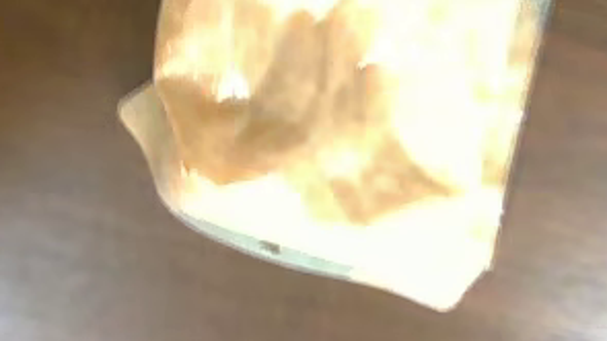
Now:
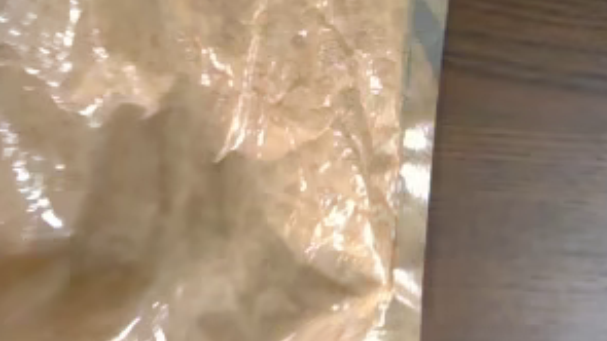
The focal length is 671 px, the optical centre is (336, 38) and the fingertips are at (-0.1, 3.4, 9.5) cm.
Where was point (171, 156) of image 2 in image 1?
[330, 53]
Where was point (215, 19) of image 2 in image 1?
out of view
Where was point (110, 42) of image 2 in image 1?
out of view
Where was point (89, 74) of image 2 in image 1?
out of view
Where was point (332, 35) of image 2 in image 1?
out of view
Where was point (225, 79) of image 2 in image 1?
[378, 2]
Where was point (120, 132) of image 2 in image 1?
[297, 28]
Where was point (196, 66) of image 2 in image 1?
out of view
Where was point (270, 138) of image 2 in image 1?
[404, 54]
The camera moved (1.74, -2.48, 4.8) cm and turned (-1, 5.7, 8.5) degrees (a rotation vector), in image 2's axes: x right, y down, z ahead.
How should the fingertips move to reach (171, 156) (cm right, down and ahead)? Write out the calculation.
Match in image 1: (330, 53)
Lens distortion: small
Corrected for the turn = (330, 53) rotated by (1, -5.7, -8.5) degrees = (265, 47)
Disparity in y = 47 - 156 = -109 px
Pixels from centre = 47 - 38 = 9 px
Depth = (focal length · move down - pixels from centre · move ahead) / disparity = (671 · (-2.48) - 9 · 4.8) / (-109) = (-1664.08 - 43.2) / (-109) = -1707.28 / (-109) = 15.7 cm
Right of the camera = (x - centre x) · depth / focal length = (171 - 336) · 15.7 / 671 = -3.9 cm
Down from the camera = (y - centre y) · depth / focal length = (156 - 38) · 15.7 / 671 = 2.8 cm
Offset = (right, down, depth) - fingertips = (-3.9, 2.8, 15.7) - (-0.1, 3.4, 9.5) = (-3.8, -0.6, 6.2) cm
Between the fingers? no
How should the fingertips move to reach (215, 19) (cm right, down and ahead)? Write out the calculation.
Match in image 1: out of view, so can't triangulate
Depth by eye ≈ 16.4 cm
Right of the camera = (x - centre x) · depth / focal length = (215 - 336) · 16.4 / 671 = -3.0 cm
Down from the camera = (y - centre y) · depth / focal length = (19 - 38) · 16.4 / 671 = -0.5 cm
Offset = (right, down, depth) - fingertips = (-3.0, -0.5, 16.4) - (-0.1, 3.4, 9.5) = (-2.9, -3.9, 6.9) cm
Between the fingers? no
